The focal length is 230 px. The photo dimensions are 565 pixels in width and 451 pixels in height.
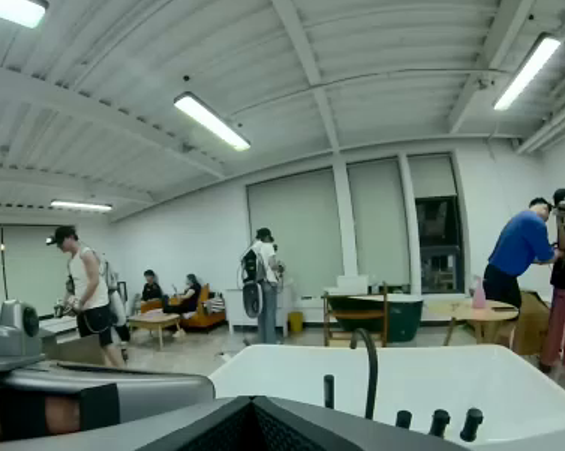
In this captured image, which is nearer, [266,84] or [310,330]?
[266,84]

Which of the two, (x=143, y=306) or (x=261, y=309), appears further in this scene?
(x=143, y=306)

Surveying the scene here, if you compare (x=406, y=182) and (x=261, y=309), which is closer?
(x=261, y=309)

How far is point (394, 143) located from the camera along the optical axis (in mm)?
3485

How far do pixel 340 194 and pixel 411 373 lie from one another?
294.8 cm

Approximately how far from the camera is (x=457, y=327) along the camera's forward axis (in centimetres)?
262.9

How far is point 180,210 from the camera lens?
434.5cm

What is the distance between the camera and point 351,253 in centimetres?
341.3

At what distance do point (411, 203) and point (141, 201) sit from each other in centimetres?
477.4

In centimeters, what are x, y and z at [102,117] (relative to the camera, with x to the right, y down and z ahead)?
(-169.5, -116.6, 184.3)

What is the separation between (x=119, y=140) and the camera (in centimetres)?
252.0

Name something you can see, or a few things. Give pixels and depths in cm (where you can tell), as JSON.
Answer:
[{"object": "ribbed ceiling", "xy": [379, 20]}, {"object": "walls", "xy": [203, 238], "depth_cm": 410.9}]

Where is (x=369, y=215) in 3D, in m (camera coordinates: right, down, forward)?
(1.353, -0.194, 3.545)

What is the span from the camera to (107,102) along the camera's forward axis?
1882 millimetres

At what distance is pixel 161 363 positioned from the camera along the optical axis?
211.7cm

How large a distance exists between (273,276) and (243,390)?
1784mm

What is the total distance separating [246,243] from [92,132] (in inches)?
108.70

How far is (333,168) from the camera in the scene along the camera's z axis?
3.692 meters
